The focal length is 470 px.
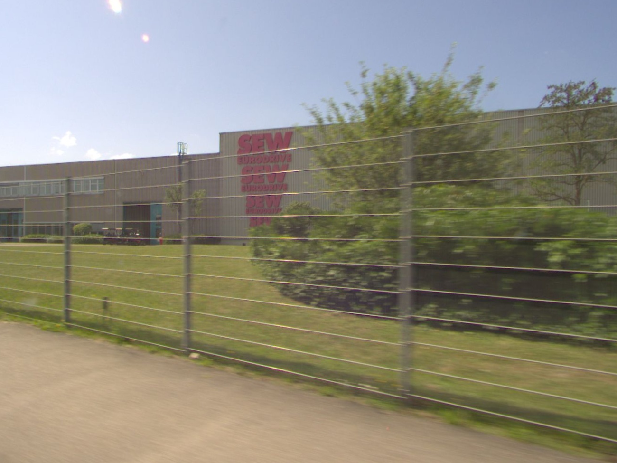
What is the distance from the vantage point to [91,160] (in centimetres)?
5727

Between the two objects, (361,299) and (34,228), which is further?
(34,228)

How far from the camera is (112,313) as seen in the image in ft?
20.4

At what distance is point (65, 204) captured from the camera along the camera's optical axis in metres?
6.44

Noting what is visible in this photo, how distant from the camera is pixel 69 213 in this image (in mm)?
6402

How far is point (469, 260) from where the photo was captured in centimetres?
559

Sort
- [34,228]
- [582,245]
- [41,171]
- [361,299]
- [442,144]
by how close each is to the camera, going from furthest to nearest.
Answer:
1. [41,171]
2. [442,144]
3. [34,228]
4. [361,299]
5. [582,245]

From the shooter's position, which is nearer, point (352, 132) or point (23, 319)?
point (23, 319)

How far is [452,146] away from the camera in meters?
11.9

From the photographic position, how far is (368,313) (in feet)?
20.5

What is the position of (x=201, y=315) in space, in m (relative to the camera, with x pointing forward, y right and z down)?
(6.94, -1.62, 1.23)

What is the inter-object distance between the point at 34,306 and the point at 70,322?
70.2 inches

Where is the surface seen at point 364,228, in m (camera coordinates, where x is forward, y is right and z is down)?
(7.05, 0.82, -0.05)

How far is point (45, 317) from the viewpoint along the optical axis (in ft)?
21.8

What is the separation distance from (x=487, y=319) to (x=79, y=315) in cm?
572

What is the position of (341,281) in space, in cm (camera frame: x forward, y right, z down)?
(649, 43, 67)

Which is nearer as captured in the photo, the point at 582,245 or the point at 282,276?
the point at 582,245

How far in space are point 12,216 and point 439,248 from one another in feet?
21.3

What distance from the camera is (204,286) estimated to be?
861 cm

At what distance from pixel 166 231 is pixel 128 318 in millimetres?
49509

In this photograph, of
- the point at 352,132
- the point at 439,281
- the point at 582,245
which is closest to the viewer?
the point at 582,245

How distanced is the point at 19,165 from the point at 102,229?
66.8 meters

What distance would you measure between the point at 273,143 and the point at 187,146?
11090mm
